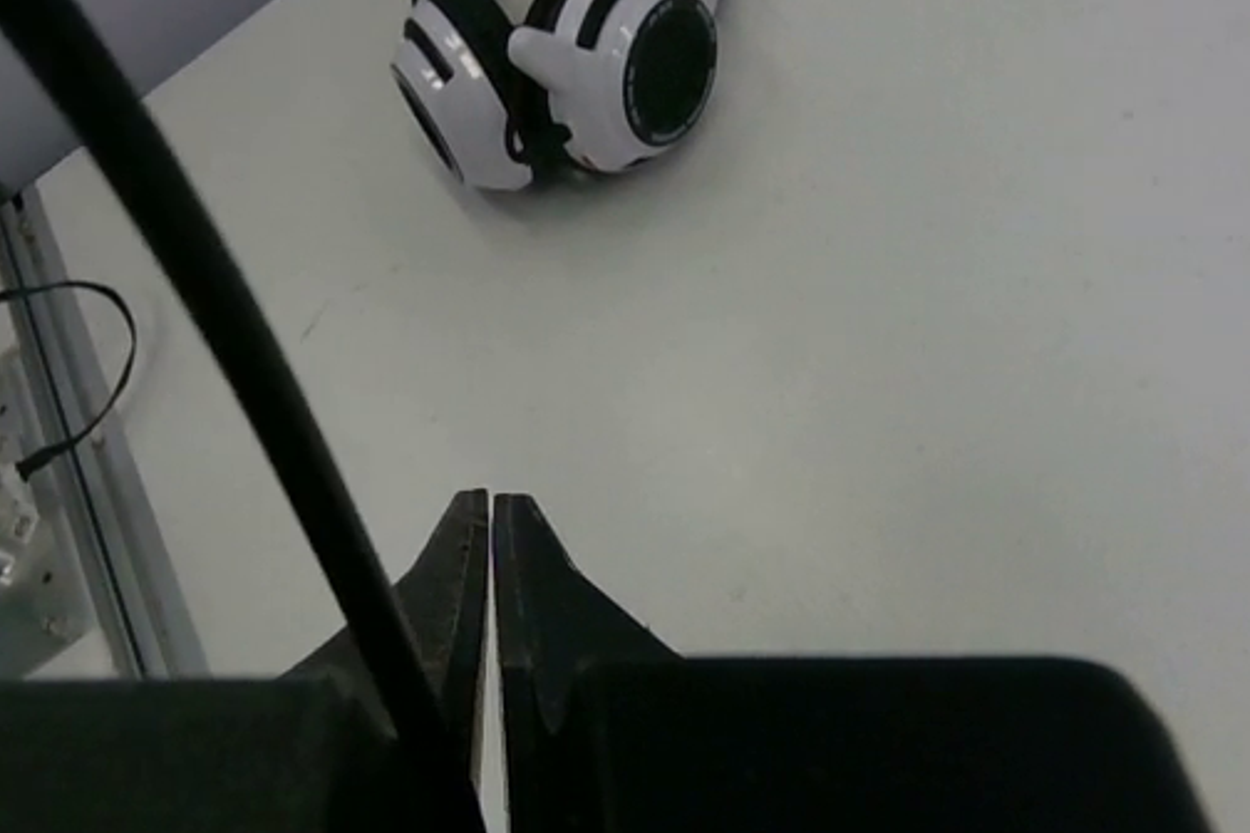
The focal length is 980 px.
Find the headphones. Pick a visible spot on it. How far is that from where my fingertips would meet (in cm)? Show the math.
Where the fingertips would meet: at (487, 515), depth ≈ 14.9 cm
Headphones: at (596, 83), depth ≈ 40.8 cm
Forward = object depth − fingertip depth = 40.8 − 14.9 = 25.9 cm
Right of the fingertips ≈ 4.2 cm
Down from the fingertips ≈ -14.0 cm
Total distance = √(forward² + right² + down²) = √(25.9² + 4.2² + (-14.0)²) = 29.7 cm
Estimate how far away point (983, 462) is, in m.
0.36
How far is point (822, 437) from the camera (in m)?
0.38
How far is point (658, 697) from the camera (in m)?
0.03
